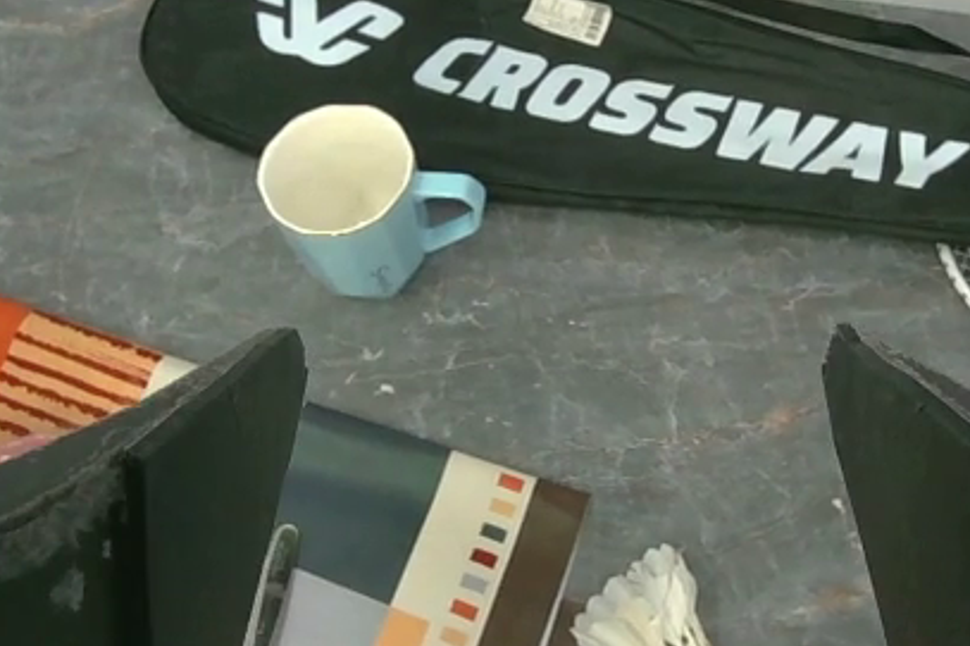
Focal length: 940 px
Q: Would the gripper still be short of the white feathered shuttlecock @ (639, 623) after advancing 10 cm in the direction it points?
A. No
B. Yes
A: A. No
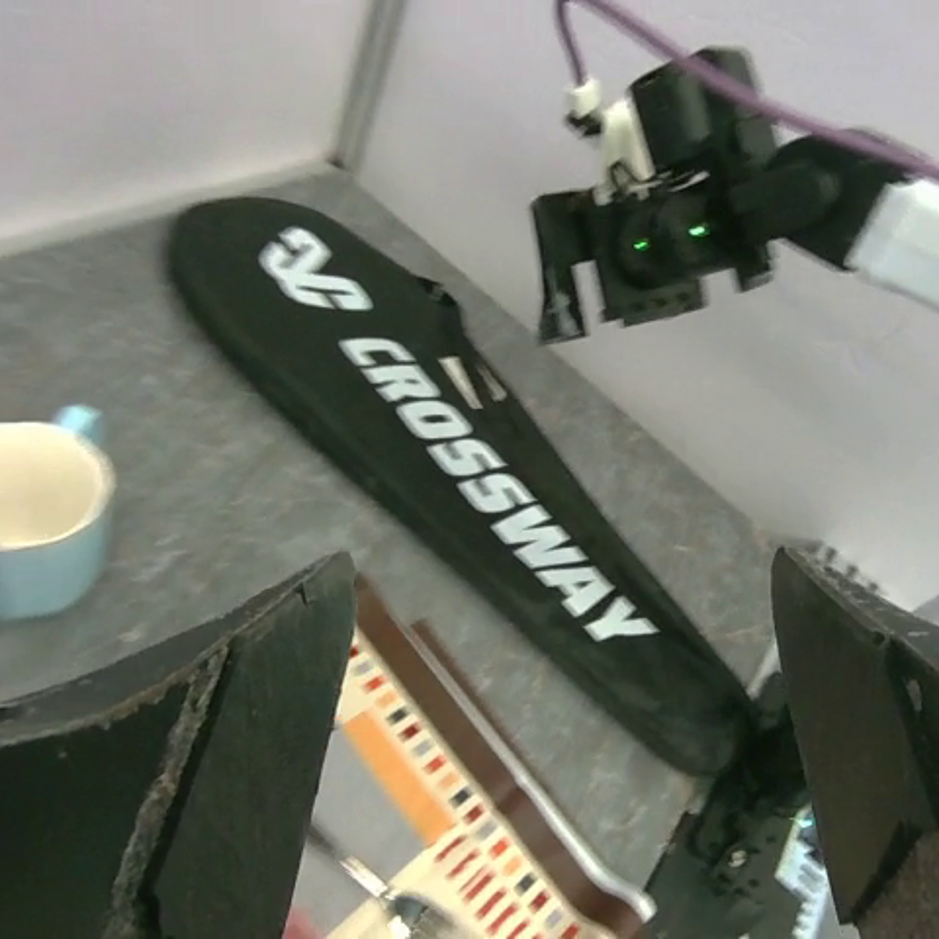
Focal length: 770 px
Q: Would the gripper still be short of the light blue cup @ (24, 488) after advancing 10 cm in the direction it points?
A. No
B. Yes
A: B. Yes
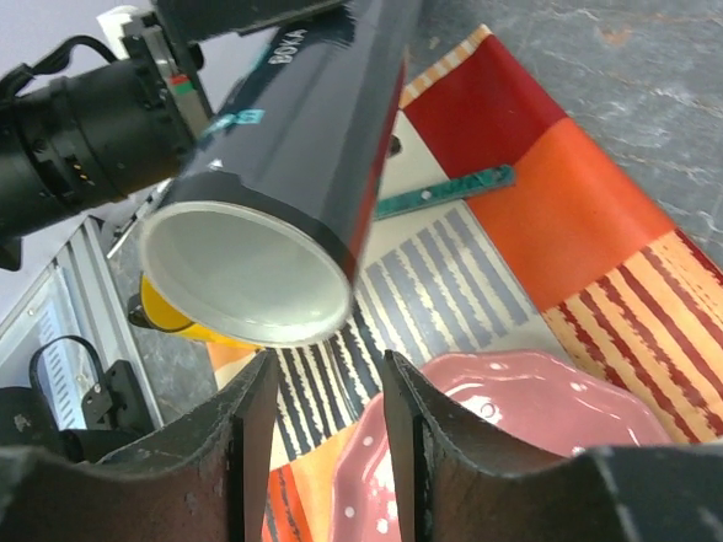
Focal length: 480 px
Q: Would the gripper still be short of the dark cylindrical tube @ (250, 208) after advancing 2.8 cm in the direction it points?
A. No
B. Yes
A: A. No
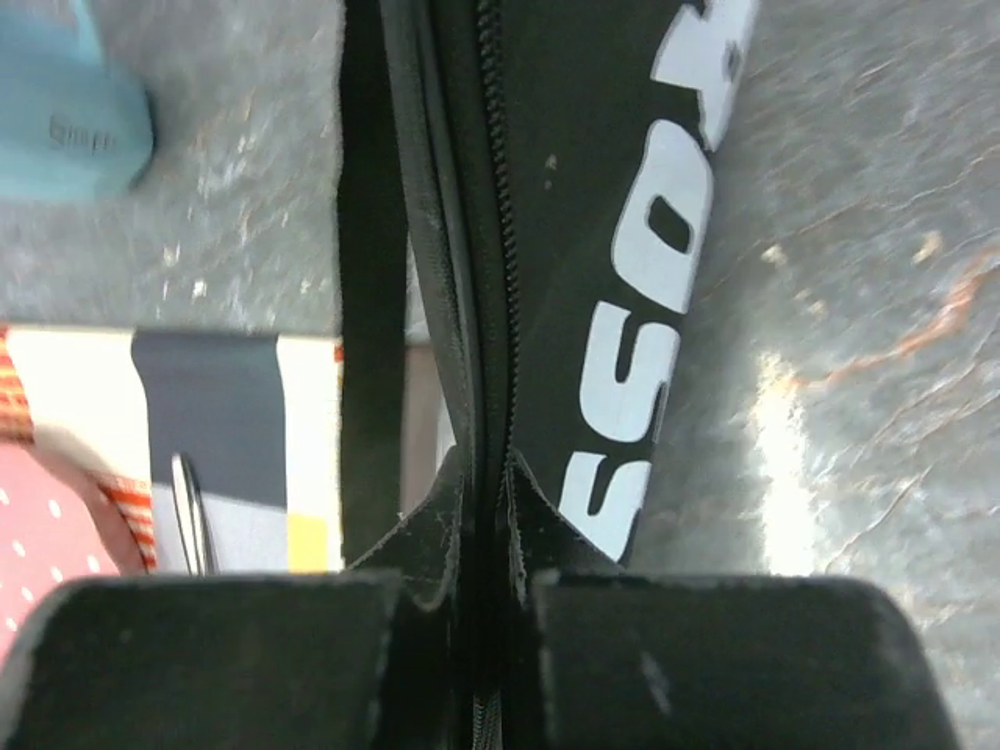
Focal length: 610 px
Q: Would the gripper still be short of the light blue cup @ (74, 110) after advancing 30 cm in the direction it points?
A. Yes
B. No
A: B. No
